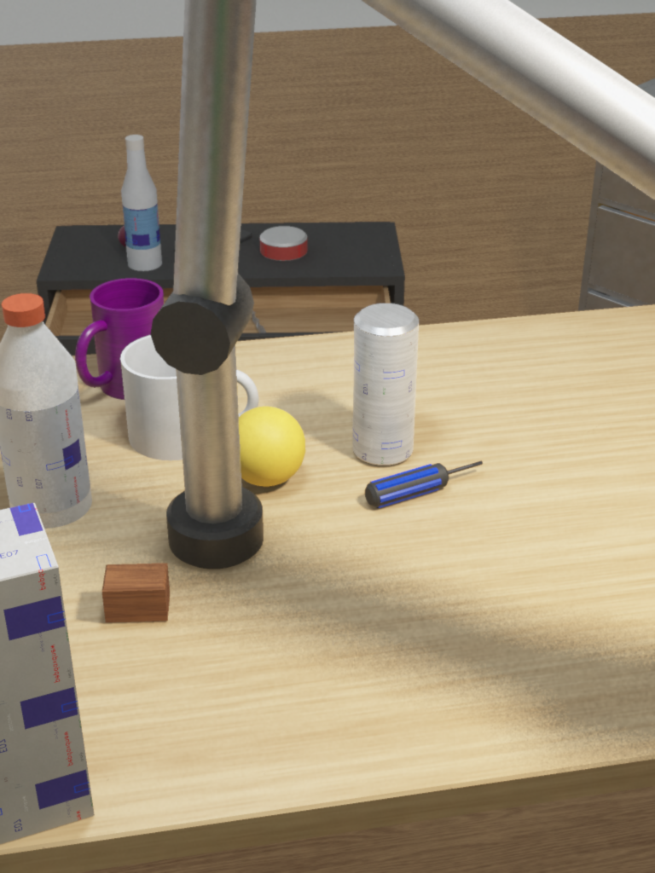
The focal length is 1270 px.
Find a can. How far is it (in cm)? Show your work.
Pixel: (385, 384)
Endpoints: (384, 466), (386, 304)
Size in pixels = sqrt((386 - 384)^2 + (466 - 304)^2) = 162 px
Actual size: about 13.9 cm
Depth = focal length * actual size / size in pixels = 1270 * 13.9 / 162 = 109.0 cm
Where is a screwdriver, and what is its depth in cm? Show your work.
Pixel: (409, 483)
Endpoints: (419, 466), (428, 493)
Size in pixels = sqrt((428 - 419)^2 + (493 - 466)^2) = 28 px
Actual size: about 2.3 cm
Depth = focal length * actual size / size in pixels = 1270 * 2.3 / 28 = 104.3 cm
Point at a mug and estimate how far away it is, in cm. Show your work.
Pixel: (116, 329)
Endpoints: (90, 386), (134, 279)
Size in pixels = sqrt((134 - 90)^2 + (386 - 279)^2) = 116 px
Actual size: about 11.3 cm
Depth = focal length * actual size / size in pixels = 1270 * 11.3 / 116 = 123.7 cm
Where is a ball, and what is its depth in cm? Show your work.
Pixel: (269, 446)
Endpoints: (272, 407), (272, 485)
Size in pixels = 485 - 407 = 78 px
Actual size: about 6.5 cm
Depth = focal length * actual size / size in pixels = 1270 * 6.5 / 78 = 105.8 cm
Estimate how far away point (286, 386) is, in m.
1.209
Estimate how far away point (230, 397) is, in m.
0.918
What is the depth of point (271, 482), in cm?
104.8
